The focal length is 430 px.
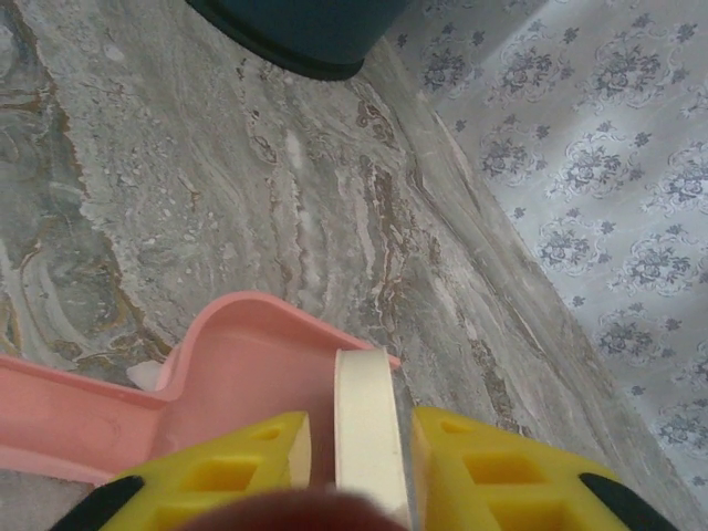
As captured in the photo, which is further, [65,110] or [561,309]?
[561,309]

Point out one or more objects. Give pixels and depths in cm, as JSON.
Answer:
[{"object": "cream strip", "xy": [363, 387], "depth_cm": 9.8}]

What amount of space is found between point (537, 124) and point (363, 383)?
1.375ft

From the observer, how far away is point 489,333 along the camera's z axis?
34.9 cm

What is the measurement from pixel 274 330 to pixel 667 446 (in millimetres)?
493

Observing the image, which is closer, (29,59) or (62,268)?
(62,268)

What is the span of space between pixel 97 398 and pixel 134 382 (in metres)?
0.04

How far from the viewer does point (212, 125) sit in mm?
255

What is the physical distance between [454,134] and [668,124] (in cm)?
19.9

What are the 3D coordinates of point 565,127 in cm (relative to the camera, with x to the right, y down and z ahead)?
(20.7, -13.6, 42.3)

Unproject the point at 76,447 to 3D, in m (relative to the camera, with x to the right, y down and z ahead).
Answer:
(-0.080, 0.052, 0.122)

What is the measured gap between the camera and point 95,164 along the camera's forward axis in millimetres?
196

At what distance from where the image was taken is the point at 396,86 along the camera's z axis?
1.475ft

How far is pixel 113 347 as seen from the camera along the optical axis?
6.58 inches

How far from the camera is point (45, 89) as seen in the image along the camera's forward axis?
0.645 ft

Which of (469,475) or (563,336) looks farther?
(563,336)

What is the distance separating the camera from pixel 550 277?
1.569ft

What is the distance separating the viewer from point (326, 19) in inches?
12.17
